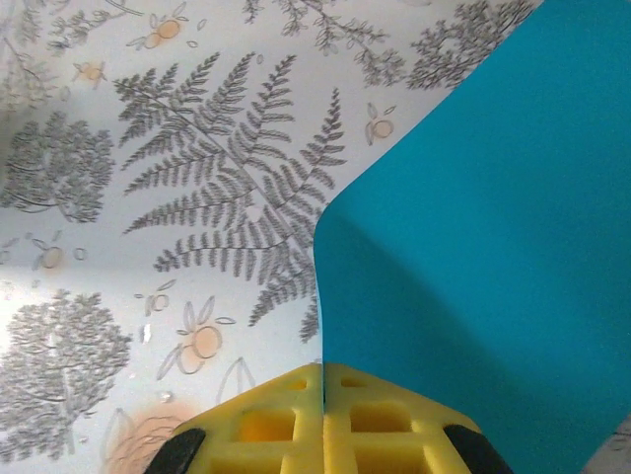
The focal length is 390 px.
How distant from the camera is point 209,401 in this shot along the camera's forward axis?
125mm

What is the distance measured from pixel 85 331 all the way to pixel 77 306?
0.036 ft

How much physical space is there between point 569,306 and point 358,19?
140 millimetres

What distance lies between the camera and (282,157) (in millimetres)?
151

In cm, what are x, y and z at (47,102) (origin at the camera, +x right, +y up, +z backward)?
(-13.7, 6.8, -19.3)

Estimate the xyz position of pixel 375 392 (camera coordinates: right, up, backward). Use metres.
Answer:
(0.011, -0.030, -0.075)

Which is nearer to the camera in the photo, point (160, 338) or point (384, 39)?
point (160, 338)

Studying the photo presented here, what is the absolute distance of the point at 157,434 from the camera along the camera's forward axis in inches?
4.92

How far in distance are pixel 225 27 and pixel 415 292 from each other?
154 mm

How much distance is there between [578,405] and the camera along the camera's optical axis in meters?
0.098

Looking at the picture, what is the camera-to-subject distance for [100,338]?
0.464 ft

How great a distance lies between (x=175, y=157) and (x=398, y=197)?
95 mm

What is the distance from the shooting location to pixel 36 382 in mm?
141

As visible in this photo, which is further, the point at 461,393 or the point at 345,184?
the point at 345,184

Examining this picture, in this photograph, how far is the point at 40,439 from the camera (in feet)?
0.436

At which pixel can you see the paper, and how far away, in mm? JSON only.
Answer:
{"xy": [493, 247], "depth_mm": 114}

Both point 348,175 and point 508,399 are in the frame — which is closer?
point 508,399

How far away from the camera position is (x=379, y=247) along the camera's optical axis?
0.405 ft
